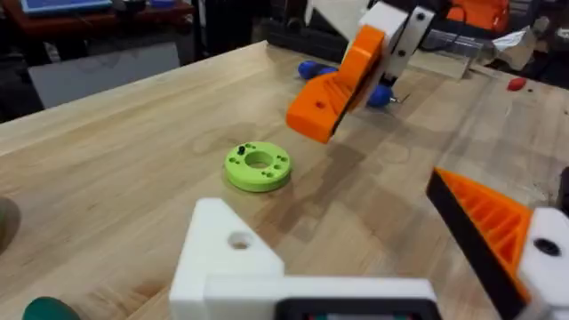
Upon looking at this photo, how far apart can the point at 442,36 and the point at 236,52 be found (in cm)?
48.0

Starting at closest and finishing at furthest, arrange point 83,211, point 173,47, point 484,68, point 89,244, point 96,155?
point 89,244 → point 83,211 → point 96,155 → point 484,68 → point 173,47

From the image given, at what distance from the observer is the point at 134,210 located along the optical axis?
0.377 meters

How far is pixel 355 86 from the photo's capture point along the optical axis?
278 millimetres

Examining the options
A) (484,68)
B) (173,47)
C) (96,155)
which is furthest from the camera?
(173,47)

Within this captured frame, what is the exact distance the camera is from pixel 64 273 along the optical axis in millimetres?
308

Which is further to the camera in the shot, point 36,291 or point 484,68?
point 484,68

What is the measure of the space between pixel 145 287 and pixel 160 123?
29.7cm

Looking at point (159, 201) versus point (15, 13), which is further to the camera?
point (15, 13)

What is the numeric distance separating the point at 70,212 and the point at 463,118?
0.649m

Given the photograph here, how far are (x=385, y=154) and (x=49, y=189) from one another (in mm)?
458

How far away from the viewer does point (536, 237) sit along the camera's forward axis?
114 millimetres

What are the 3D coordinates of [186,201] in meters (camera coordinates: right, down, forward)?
(-0.116, 0.046, 0.393)

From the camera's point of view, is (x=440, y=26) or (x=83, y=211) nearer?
(x=83, y=211)

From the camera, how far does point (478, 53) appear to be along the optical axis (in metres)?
0.722

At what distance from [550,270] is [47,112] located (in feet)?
2.100

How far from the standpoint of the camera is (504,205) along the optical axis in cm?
13.2

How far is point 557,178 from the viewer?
19.12 inches

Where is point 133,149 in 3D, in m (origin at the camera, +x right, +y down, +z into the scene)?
(-0.214, -0.019, 0.467)

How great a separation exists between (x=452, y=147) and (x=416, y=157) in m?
0.079

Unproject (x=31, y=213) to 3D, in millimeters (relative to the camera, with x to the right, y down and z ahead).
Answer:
(-280, 57, 362)

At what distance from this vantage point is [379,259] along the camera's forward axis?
1.137ft

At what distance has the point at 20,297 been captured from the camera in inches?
11.28
